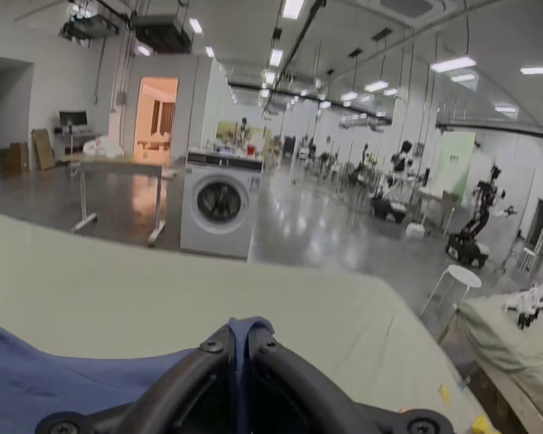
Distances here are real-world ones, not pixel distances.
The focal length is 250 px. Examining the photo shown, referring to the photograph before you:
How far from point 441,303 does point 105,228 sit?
10.946ft

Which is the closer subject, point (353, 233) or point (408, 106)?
point (353, 233)

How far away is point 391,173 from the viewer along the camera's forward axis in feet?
14.702

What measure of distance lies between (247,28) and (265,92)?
2.698m

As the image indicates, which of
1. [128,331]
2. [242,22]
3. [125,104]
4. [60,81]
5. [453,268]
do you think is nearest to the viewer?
[128,331]

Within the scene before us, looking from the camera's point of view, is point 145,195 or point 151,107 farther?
point 151,107

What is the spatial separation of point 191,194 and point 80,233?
3.898ft

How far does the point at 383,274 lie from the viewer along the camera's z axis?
2317 mm

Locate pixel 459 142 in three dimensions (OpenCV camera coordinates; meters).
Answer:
(3.871, -1.537, 4.024)

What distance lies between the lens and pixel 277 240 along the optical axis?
2.654m

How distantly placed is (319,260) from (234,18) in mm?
8690

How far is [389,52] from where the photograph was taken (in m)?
5.481

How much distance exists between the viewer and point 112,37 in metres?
4.424

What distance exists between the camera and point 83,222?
74.91 inches

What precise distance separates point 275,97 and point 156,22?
4.248 meters

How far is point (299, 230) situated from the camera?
3.112 m

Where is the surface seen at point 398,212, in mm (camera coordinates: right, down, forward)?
(2412, -102, 4349)

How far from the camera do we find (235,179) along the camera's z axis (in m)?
1.862

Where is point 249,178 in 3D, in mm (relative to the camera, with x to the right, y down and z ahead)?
(-169, -297, 1870)

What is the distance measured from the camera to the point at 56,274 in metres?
0.548

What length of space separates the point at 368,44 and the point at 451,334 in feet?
30.469

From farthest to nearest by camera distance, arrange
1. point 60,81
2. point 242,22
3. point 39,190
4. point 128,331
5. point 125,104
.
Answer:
1. point 242,22
2. point 125,104
3. point 60,81
4. point 39,190
5. point 128,331

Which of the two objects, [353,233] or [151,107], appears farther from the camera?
[151,107]
